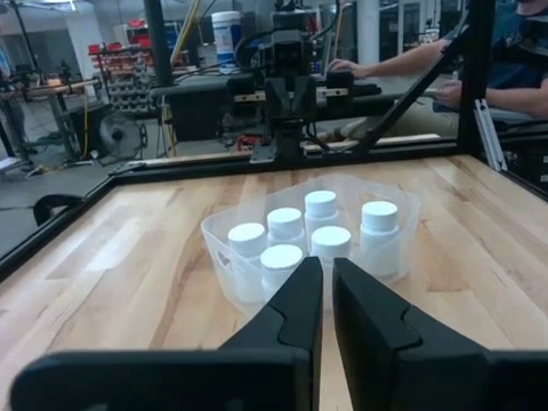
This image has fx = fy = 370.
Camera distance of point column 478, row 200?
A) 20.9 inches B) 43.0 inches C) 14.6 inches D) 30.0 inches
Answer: A
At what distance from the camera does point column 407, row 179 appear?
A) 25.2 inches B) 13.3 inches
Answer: A
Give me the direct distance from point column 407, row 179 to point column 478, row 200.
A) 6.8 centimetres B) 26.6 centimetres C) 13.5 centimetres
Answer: C
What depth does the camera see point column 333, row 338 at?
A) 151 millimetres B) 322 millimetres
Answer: B
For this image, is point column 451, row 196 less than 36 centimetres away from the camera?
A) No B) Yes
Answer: A
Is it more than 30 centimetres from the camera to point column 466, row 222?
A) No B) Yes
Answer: B
